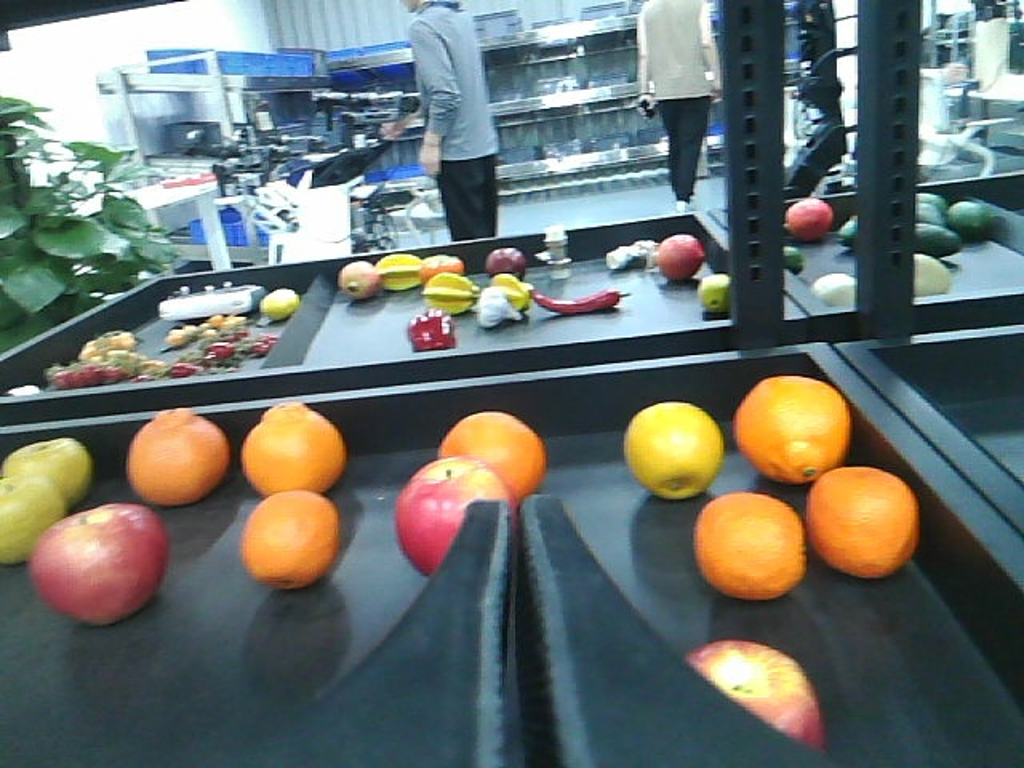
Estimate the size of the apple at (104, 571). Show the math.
True size ≈ 8.9 cm
Opposite edges: (83, 513), (122, 617)
Size in pixels = sqrt((122 - 83)^2 + (617 - 513)^2) = 111 px
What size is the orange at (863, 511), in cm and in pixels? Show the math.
True size ≈ 7.5 cm
Opposite edges: (863, 468), (863, 576)
Size in pixels = 576 - 468 = 108 px
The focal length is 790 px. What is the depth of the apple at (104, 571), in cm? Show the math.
Distance = focal length * true size / size in pixels = 790 * 8.9 / 111 = 63.3 cm
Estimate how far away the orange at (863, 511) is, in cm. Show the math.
Distance = focal length * true size / size in pixels = 790 * 7.5 / 108 = 54.9 cm
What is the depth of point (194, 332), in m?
1.426
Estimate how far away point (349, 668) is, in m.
0.549
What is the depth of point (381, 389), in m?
0.869
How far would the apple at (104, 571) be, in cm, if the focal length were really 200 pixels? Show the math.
Distance = focal length * true size / size in pixels = 200 * 8.9 / 111 = 16.0 cm
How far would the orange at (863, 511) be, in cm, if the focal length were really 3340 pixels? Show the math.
Distance = focal length * true size / size in pixels = 3340 * 7.5 / 108 = 231.9 cm
